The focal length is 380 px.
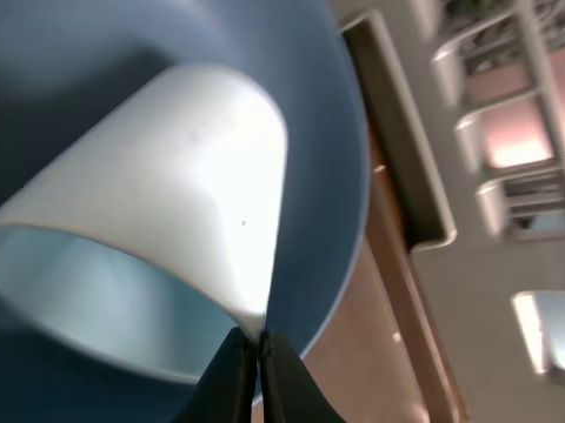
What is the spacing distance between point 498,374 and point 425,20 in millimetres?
225

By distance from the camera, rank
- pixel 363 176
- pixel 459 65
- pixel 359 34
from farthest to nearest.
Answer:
1. pixel 359 34
2. pixel 459 65
3. pixel 363 176

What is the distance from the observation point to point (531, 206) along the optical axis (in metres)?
0.221

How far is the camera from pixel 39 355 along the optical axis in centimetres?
11.8

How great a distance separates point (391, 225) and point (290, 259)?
114mm

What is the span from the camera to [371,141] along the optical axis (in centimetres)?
26.1

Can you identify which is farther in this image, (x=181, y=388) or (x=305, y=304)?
(x=305, y=304)

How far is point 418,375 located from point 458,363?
38 mm

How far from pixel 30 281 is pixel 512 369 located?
0.276m

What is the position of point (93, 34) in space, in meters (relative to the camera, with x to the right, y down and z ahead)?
(-0.078, -0.073, 0.151)

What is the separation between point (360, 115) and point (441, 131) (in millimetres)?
76

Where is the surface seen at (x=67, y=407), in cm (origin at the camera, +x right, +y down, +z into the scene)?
(-6.6, 6.1, 11.2)

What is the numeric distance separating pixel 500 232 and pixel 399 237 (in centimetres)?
5.8

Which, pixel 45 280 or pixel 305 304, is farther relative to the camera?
pixel 305 304

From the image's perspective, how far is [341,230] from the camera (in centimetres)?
16.4

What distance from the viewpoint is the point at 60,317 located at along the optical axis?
120mm

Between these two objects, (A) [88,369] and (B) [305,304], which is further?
(B) [305,304]

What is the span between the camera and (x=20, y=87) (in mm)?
133

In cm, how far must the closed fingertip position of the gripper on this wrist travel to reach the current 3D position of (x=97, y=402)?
6.0

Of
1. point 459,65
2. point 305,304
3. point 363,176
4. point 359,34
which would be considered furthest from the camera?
point 359,34

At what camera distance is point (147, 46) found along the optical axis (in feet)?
0.541

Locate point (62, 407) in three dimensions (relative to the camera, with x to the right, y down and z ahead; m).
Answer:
(-0.068, 0.060, 0.112)

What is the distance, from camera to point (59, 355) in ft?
0.398

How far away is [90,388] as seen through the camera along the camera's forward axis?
0.118m

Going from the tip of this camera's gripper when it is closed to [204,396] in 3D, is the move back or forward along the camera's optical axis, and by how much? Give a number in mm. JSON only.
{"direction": "back", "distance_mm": 35}

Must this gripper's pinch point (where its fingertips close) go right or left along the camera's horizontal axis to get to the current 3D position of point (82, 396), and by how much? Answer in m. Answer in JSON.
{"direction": "left", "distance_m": 0.054}

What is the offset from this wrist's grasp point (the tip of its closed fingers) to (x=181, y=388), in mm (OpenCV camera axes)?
(-25, 25, 29)
